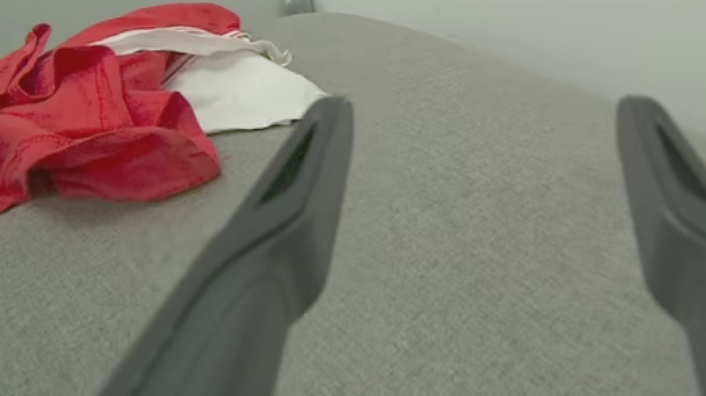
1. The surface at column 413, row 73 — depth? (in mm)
519
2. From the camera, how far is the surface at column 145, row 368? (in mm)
72
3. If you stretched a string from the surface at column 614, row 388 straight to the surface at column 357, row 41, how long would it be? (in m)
0.400
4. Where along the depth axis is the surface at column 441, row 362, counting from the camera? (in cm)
28.4
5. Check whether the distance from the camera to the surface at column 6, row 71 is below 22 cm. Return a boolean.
false
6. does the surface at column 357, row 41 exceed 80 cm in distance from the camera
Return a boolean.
false
